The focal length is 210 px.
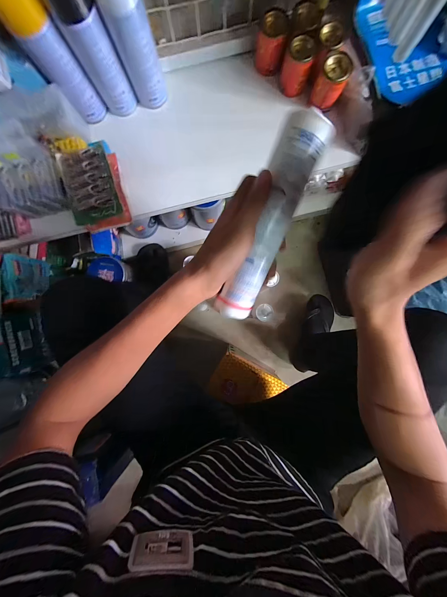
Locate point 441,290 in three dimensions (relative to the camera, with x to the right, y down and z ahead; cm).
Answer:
(53.2, -2.0, 51.3)

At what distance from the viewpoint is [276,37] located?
38.8cm

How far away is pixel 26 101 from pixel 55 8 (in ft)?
0.46

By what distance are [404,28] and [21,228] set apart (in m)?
0.72

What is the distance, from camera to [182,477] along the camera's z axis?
0.25 meters

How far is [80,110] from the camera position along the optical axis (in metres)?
0.41

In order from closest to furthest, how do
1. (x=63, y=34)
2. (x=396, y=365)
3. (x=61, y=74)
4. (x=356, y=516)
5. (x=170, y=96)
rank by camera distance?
(x=396, y=365)
(x=63, y=34)
(x=61, y=74)
(x=170, y=96)
(x=356, y=516)

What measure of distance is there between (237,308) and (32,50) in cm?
50.3

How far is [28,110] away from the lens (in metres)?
0.36

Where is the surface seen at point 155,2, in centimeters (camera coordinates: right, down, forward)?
(-12.0, -52.5, 37.4)

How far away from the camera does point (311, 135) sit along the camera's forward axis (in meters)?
0.20

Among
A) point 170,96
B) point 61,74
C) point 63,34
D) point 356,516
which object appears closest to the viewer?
point 63,34

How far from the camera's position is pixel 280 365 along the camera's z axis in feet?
2.51

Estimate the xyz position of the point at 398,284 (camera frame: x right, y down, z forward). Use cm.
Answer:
(12.8, -1.0, 15.4)

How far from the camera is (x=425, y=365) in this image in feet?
1.06

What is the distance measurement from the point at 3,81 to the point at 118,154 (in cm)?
19.8

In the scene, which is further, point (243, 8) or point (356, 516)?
point (356, 516)

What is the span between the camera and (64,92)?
378mm

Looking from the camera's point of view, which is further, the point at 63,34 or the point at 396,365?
the point at 63,34

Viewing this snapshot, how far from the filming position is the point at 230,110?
551mm

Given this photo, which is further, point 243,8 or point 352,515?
point 352,515

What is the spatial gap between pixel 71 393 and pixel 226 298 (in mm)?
204

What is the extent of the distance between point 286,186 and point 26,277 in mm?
534
